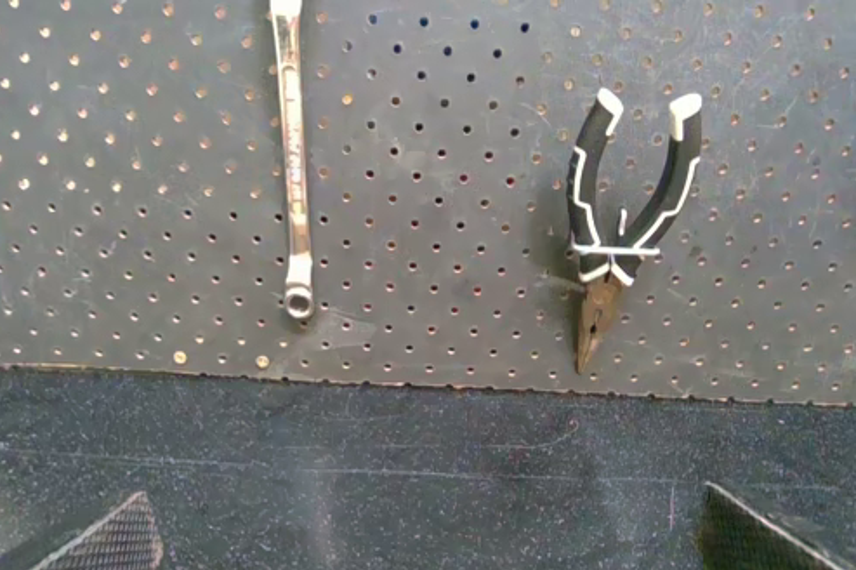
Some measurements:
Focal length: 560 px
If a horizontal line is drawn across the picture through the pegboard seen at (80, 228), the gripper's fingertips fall below it.
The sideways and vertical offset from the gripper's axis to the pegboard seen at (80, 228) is 210 millimeters left and 27 millimeters down.
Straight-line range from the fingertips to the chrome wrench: 249 millimeters.
